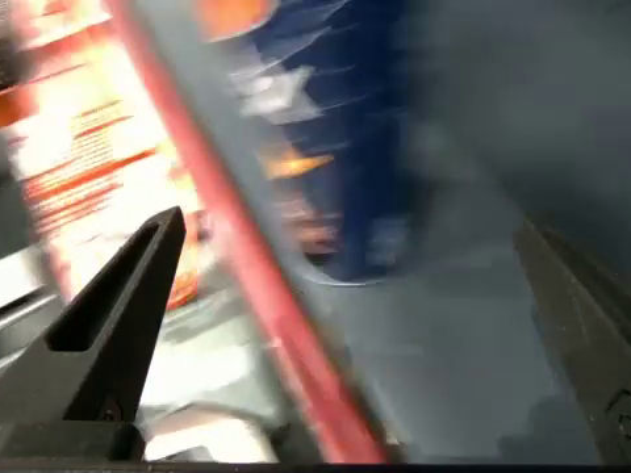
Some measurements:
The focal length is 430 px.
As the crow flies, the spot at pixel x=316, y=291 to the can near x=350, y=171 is 9.5 cm.
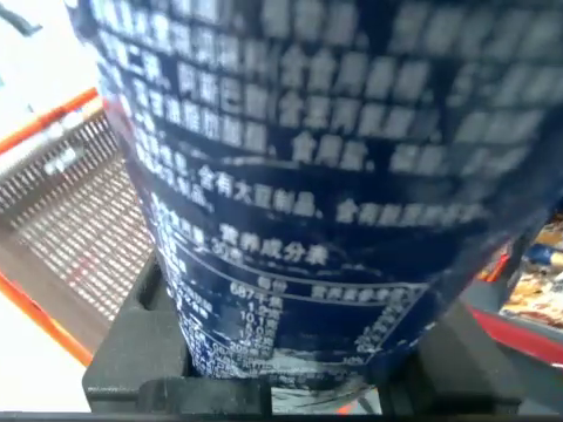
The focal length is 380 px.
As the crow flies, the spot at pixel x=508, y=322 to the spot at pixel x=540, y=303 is 7.0 cm.
